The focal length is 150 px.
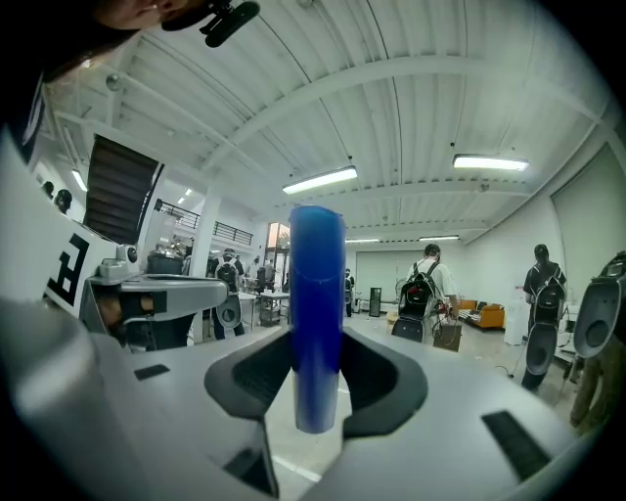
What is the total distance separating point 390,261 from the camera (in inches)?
209.72

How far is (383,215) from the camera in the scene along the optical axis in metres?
3.668

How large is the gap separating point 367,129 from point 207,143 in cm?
224.7

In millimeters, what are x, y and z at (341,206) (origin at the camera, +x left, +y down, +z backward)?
(-667, -1106, -3485)

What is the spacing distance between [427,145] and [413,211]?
2082mm

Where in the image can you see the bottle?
(318, 293)

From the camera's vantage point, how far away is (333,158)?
6.526ft

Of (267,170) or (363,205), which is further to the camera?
(363,205)

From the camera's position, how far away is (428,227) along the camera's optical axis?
11.804 ft

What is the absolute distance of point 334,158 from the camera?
6.521 ft

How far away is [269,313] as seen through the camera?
10.780ft

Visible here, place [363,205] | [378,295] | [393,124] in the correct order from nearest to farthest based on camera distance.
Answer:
[393,124] < [363,205] < [378,295]

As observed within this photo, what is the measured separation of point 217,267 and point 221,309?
1.814 feet

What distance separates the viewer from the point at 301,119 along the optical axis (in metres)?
1.399

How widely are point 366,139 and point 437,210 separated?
2.723 meters

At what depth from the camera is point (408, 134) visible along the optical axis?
53.69 inches

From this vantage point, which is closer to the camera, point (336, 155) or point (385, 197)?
point (336, 155)

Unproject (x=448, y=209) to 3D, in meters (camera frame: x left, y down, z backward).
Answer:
(-3.228, -1.027, -2.782)
